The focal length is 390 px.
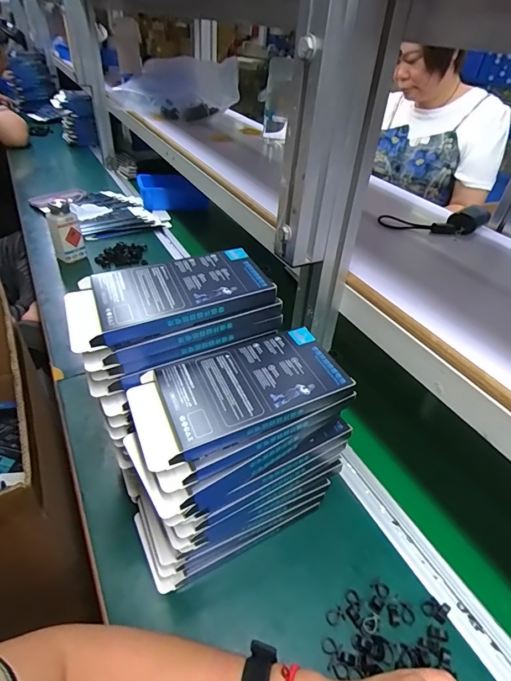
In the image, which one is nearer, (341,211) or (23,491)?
(341,211)

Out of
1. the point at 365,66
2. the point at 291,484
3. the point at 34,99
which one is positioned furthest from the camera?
the point at 34,99

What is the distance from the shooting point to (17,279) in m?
1.116

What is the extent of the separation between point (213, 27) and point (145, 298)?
1.325 m

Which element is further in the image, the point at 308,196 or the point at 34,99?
the point at 34,99

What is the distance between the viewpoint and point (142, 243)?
0.955 metres

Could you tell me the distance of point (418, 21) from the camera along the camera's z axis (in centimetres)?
32.1

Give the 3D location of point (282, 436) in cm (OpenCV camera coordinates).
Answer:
(2.5, 8.6, 35.3)

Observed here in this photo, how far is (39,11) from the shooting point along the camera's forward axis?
6.553ft

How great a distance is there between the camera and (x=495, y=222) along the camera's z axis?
599 mm

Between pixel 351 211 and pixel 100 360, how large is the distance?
0.285m

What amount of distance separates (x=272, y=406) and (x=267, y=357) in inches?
2.41

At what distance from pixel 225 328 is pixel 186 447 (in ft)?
0.400

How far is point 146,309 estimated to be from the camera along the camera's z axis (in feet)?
1.183

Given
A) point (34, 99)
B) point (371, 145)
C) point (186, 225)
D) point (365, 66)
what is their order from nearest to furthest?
point (365, 66)
point (371, 145)
point (186, 225)
point (34, 99)

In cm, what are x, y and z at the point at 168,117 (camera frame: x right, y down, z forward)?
(-22.1, -56.9, 100.1)

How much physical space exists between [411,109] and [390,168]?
17.6 cm

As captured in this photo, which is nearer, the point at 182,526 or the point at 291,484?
the point at 182,526

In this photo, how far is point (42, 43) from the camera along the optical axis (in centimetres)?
205.2

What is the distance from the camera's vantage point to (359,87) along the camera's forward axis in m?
0.330

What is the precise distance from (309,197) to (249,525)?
33.5 centimetres

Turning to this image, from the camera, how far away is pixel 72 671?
0.293 m

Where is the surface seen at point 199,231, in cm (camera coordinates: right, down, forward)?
(-16.4, -32.0, 114.8)
